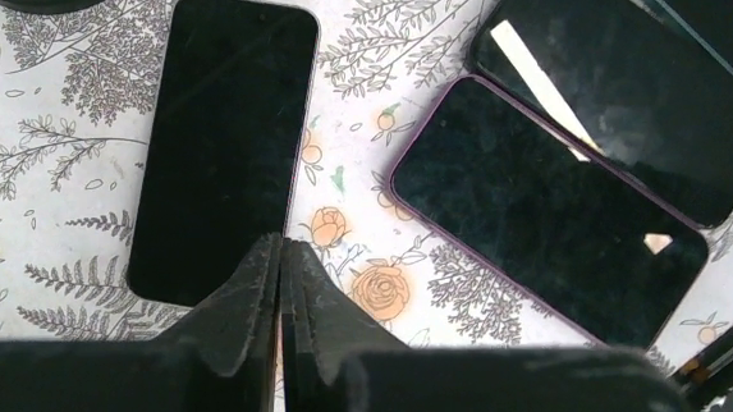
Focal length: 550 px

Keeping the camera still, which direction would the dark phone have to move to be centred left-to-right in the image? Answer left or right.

left

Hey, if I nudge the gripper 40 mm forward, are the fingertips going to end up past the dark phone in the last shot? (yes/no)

No

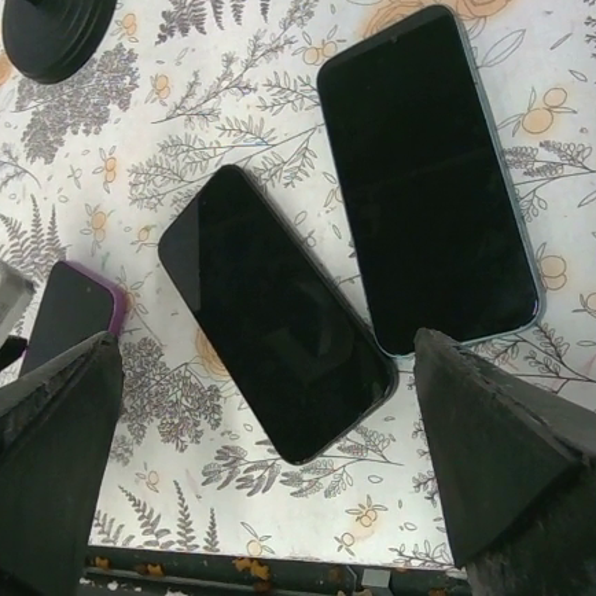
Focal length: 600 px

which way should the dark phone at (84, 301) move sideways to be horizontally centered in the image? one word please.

right

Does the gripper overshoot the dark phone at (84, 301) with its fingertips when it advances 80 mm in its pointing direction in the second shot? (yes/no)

No

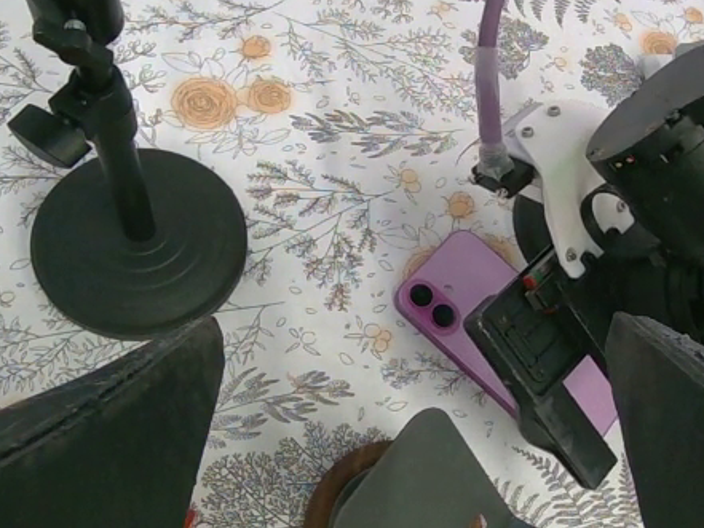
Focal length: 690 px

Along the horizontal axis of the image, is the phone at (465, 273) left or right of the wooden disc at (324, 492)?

right

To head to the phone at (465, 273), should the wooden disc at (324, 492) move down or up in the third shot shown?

up

